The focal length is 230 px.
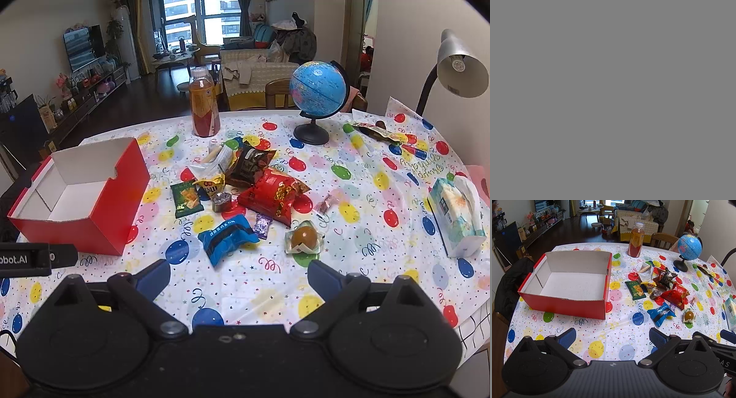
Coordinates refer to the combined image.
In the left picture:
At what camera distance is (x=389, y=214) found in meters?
0.38

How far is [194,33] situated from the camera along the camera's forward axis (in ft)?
11.52

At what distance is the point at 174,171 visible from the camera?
0.49 meters

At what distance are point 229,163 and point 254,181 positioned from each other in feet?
0.37

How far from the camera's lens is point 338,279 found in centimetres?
9.5

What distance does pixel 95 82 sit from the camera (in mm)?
2605

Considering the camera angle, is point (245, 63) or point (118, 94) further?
point (118, 94)

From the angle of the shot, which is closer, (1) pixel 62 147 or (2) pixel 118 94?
(1) pixel 62 147

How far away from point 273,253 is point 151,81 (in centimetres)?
431.0

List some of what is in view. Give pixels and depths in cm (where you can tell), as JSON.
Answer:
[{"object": "red bag", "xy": [271, 194], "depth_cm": 36.5}, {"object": "juice bottle", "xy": [203, 104], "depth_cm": 51.4}, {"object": "green packet", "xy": [186, 199], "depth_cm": 41.6}, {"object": "tissue pack", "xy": [458, 220]}, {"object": "desk lamp", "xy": [460, 74]}, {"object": "empty red box", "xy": [101, 214], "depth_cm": 30.0}]

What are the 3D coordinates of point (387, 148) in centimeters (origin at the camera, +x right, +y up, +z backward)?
(41.2, 16.8, -52.7)

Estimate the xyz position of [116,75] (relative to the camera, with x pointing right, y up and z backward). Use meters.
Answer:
(-2.235, 2.386, -3.133)

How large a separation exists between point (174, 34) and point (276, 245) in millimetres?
5169

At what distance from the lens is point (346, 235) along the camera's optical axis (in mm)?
359

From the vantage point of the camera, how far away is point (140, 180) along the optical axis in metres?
0.43

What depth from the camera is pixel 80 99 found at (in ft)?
7.61

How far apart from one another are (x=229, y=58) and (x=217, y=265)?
8.618ft
